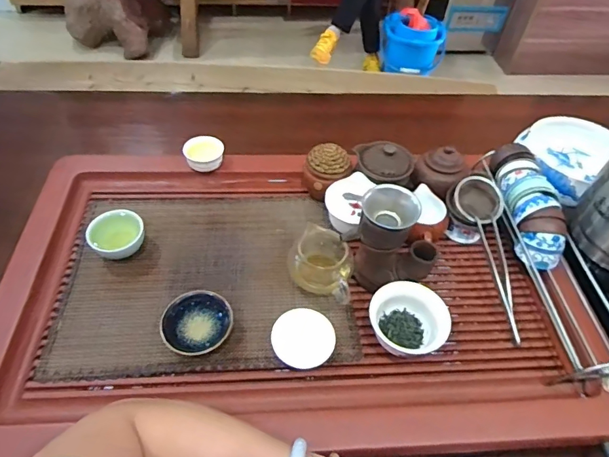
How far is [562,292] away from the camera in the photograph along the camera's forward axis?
59.8 cm

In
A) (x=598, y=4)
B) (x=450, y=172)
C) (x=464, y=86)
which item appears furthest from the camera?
(x=598, y=4)

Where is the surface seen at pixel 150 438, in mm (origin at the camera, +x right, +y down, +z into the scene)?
(-136, 187, 385)

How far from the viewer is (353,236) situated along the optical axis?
0.543 meters

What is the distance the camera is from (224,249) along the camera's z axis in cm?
63.8

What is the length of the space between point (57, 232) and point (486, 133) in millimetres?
835

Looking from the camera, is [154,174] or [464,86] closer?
[154,174]

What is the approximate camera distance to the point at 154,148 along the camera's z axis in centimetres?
82.2

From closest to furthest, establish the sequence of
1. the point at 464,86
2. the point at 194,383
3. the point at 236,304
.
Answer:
the point at 194,383
the point at 236,304
the point at 464,86

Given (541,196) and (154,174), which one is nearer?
(541,196)

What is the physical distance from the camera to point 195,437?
396mm

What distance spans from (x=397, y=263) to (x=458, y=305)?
11.6 cm

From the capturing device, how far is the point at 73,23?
2.342 meters

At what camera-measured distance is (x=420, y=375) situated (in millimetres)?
531

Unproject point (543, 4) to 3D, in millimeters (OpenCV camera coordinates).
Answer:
(1184, -1109, 2155)

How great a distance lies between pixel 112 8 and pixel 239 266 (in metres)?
2.049

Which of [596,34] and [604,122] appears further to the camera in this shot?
[596,34]

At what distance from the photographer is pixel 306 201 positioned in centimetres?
70.0

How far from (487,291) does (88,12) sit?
2.474 metres

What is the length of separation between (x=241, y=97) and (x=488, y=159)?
53.3 centimetres

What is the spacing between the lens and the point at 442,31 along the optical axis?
2111 millimetres

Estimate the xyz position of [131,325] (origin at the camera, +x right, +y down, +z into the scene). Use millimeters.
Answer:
(-221, 123, 555)

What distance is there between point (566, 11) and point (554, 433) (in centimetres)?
237.5
